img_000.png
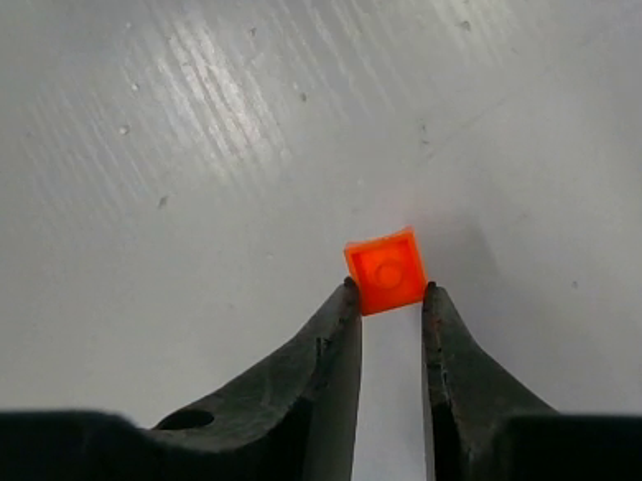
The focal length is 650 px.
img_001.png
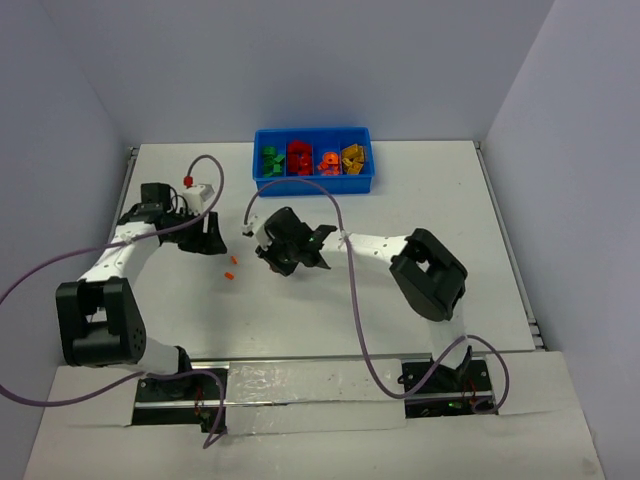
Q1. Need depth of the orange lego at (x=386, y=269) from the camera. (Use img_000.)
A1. The z-distance from the camera to the orange lego at (x=386, y=269) is 14.8cm.

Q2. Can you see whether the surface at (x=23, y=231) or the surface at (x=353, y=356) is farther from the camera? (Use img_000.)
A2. Of the two, the surface at (x=23, y=231) and the surface at (x=353, y=356), the farther is the surface at (x=23, y=231).

